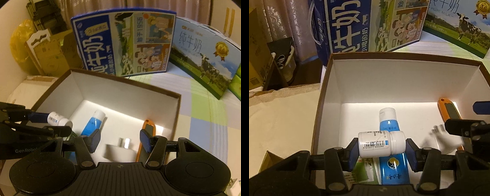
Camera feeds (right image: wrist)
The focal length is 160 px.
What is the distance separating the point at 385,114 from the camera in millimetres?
255

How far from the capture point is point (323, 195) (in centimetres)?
5.5

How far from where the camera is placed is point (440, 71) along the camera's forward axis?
231mm

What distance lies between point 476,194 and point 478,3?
470 millimetres

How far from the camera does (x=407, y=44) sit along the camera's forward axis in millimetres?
411

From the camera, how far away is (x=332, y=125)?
8.11 inches

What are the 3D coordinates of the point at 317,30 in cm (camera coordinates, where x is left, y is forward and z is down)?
(9.7, 26.1, -12.4)

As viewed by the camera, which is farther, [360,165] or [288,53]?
[288,53]

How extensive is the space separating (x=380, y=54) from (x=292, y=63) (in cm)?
131.4

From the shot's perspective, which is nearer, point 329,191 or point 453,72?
point 329,191

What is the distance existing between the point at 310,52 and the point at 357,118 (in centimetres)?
138.2

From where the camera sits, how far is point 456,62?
217 mm

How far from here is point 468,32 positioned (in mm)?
379

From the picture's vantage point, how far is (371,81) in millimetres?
250

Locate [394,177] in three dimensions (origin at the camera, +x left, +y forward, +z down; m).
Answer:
(-0.033, 0.195, 0.108)

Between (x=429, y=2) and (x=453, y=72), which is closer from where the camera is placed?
(x=453, y=72)

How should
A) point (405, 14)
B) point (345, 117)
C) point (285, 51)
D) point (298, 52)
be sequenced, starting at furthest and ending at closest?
point (298, 52), point (285, 51), point (405, 14), point (345, 117)

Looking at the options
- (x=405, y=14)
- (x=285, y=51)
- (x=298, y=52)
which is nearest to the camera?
(x=405, y=14)

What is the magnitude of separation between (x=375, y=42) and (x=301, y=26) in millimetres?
1183

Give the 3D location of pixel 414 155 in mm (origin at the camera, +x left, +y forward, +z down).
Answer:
(-33, 107, 42)

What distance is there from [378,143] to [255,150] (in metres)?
0.62

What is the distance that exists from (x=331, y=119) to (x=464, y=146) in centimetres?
22.6

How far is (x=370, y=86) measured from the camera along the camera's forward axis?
0.26 meters
